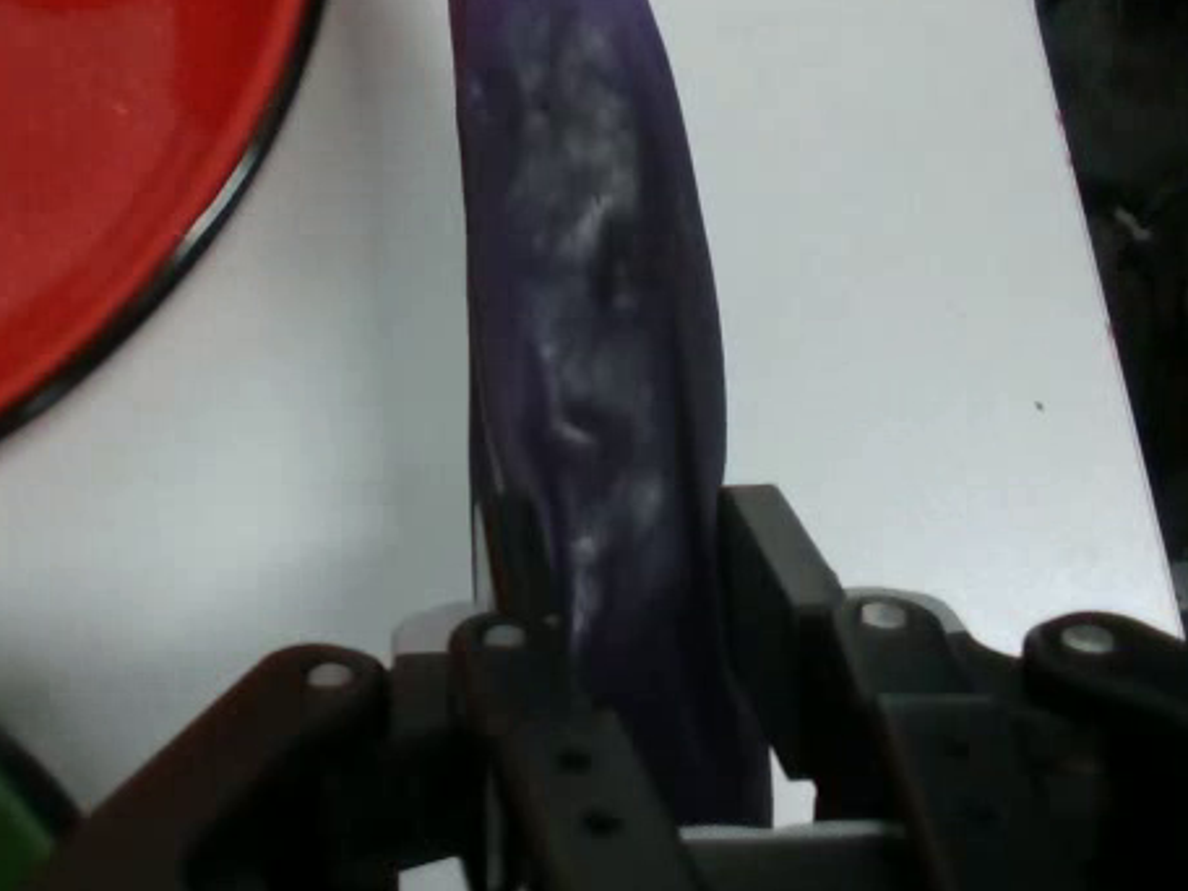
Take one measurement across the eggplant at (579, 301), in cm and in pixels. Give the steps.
True size ≈ 3.2 cm
Edges: (470, 314), (713, 287)
Size in the image = √((713 − 470)² + (314 − 287)²) = 244 px
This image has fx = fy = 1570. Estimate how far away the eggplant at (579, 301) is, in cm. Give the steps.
Distance = focal length × true size / size in the image = 1570 × 3.2 / 244 = 20.6 cm
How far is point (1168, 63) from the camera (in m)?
0.729
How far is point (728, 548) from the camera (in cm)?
18.7
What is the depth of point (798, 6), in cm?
29.6
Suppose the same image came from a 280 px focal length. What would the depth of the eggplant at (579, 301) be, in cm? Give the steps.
Distance = focal length × true size / size in the image = 280 × 3.2 / 244 = 3.7 cm
